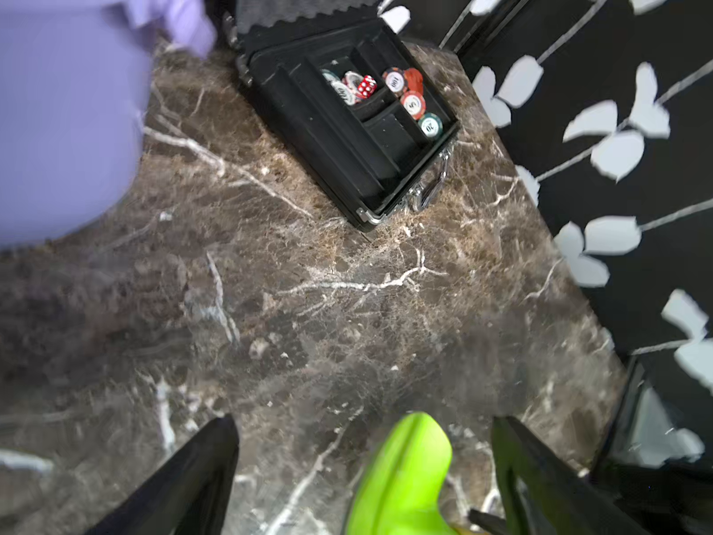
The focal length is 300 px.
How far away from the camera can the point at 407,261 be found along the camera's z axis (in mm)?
366

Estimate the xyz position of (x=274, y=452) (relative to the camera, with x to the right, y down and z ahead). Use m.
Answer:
(-0.060, 0.128, 0.227)

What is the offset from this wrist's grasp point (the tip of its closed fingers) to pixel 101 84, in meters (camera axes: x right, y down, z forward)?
(-0.111, -0.122, 0.032)

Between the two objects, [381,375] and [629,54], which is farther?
[629,54]

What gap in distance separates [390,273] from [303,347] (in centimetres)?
13.1

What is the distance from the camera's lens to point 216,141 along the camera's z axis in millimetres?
284

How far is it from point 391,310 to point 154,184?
24.1 cm

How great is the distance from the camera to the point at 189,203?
0.25m

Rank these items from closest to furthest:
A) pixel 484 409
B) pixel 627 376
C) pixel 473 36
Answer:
pixel 484 409 < pixel 627 376 < pixel 473 36

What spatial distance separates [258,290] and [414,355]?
0.573 ft

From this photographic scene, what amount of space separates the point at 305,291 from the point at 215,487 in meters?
0.20

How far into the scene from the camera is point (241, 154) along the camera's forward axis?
0.964 ft

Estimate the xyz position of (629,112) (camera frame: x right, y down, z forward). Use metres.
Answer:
(0.504, -0.267, 0.534)

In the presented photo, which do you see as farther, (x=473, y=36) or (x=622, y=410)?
(x=473, y=36)

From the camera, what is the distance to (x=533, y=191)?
2.264 ft

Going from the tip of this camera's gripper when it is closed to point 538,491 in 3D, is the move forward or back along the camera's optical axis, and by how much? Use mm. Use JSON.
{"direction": "back", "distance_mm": 23}

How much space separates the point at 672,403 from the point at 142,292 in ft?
3.00

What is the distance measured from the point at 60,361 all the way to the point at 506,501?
24.0 cm

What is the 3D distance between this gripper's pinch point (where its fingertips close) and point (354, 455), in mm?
189

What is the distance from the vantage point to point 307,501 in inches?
8.96

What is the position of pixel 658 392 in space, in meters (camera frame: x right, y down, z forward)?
(0.626, 0.242, 0.612)

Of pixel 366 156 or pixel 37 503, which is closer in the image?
pixel 37 503

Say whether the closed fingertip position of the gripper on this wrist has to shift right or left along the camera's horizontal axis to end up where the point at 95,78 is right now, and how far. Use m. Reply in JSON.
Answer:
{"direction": "left", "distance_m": 0.110}

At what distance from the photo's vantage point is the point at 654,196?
53.9 cm

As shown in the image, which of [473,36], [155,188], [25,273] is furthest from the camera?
[473,36]

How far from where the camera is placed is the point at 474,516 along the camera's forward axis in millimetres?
184

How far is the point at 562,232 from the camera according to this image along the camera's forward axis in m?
0.67
